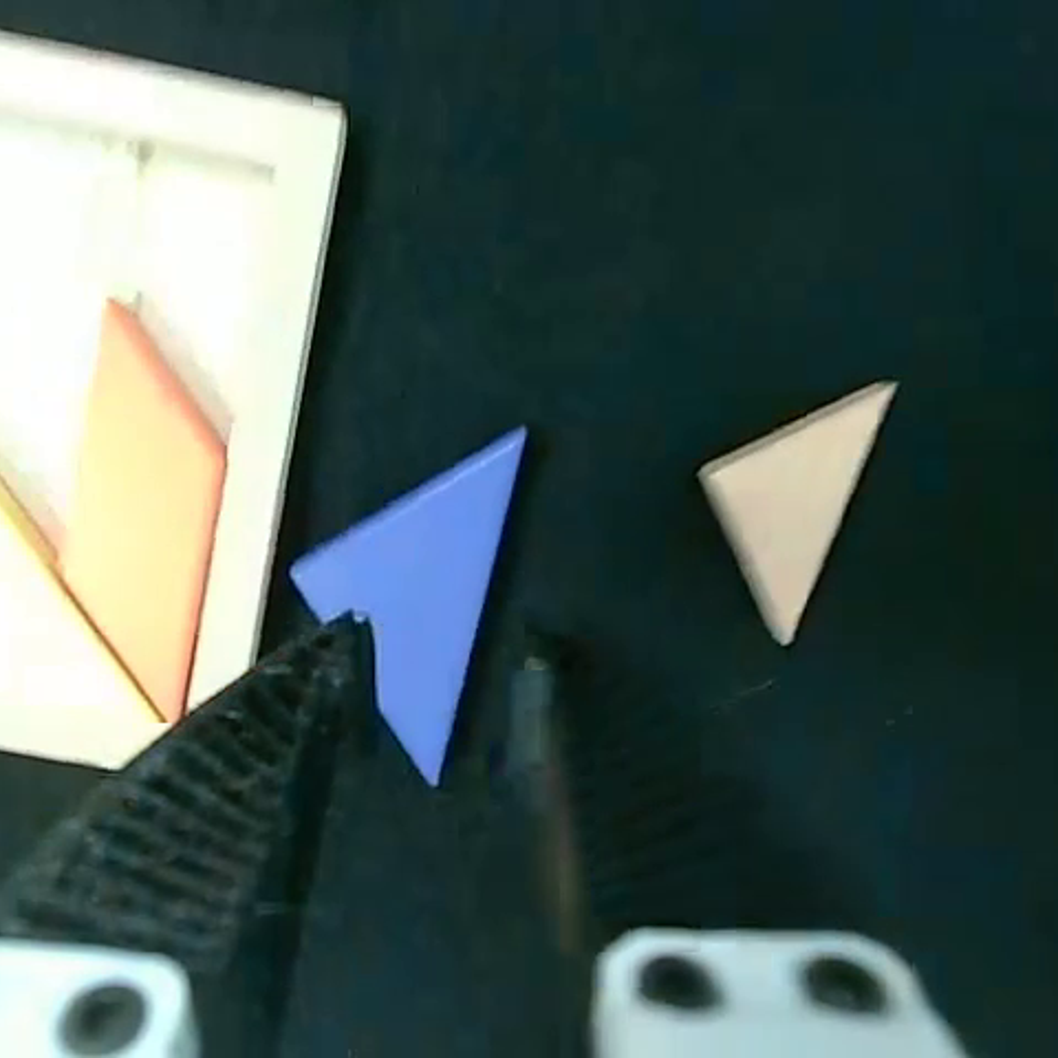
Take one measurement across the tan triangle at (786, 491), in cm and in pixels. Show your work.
True size ≈ 2.4 cm
Endpoints: (712, 460), (842, 515)
Size in the image = √((842 - 712)² + (515 - 460)²) = 141 px
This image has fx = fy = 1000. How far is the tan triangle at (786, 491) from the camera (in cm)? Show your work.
Distance = focal length × true size / size in the image = 1000 × 2.4 / 141 = 17.0 cm
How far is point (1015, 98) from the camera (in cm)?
17.4
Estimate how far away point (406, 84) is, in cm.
17.3
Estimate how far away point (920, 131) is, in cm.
17.5
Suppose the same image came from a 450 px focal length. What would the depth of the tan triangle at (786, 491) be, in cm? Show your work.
Distance = focal length × true size / size in the image = 450 × 2.4 / 141 = 7.7 cm
